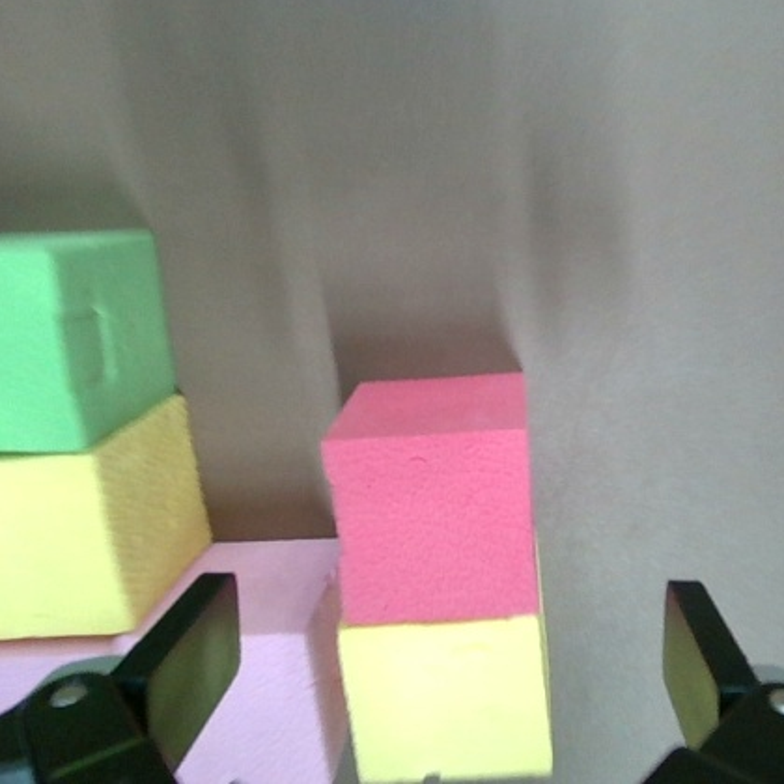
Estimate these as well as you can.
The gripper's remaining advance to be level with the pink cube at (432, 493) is 29 millimetres.
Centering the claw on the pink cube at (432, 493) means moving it 7 millimetres left and 20 millimetres up.
